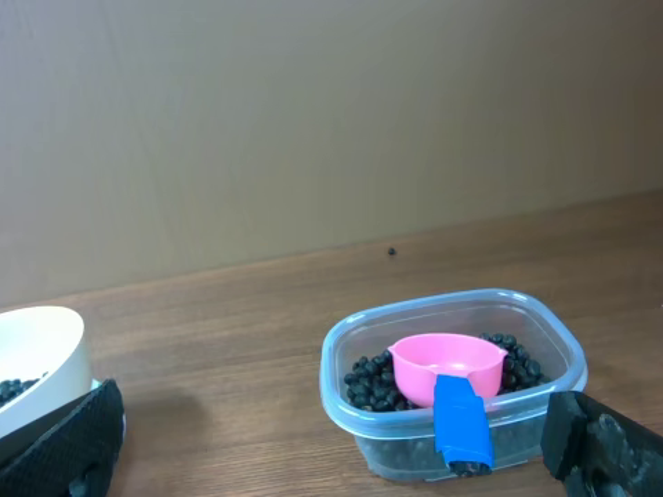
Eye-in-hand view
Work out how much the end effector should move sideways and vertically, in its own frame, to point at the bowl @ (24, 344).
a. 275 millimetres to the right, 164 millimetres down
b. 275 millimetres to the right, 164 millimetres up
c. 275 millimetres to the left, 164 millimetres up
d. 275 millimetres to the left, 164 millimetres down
d

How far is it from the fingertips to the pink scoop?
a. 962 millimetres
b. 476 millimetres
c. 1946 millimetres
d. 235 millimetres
d

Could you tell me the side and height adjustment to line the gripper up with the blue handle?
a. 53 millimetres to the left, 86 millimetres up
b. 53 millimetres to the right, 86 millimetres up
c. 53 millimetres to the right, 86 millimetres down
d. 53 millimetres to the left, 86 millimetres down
c

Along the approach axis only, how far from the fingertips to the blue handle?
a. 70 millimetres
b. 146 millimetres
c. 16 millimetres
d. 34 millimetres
a

